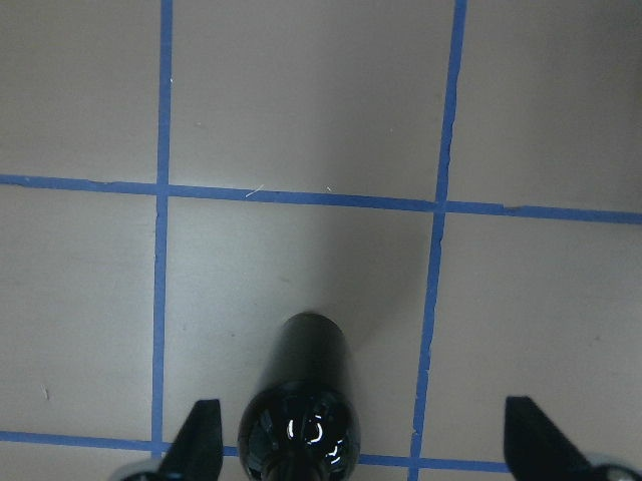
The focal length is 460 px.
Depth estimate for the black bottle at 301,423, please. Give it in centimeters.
25.3 cm
